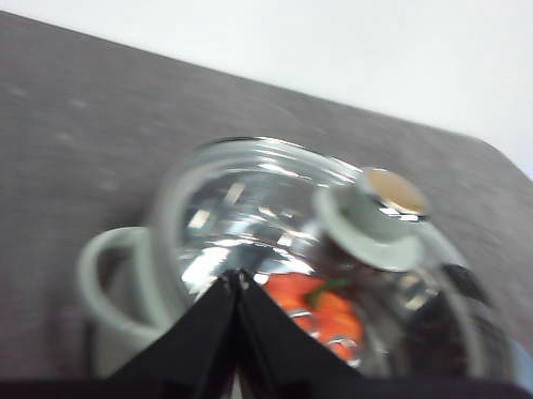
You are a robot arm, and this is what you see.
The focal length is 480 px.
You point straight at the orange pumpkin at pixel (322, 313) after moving 2 inches to the right and 5 inches down.
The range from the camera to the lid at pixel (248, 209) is 15 inches.
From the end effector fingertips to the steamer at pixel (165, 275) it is 5 inches.
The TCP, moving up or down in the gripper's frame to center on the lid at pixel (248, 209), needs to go 3 inches down.
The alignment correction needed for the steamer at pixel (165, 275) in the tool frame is 1 inch to the left and 2 inches down.
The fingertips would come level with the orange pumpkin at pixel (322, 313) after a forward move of 6 inches.
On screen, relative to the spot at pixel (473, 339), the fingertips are higher.
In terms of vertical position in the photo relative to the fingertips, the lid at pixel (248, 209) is further up.
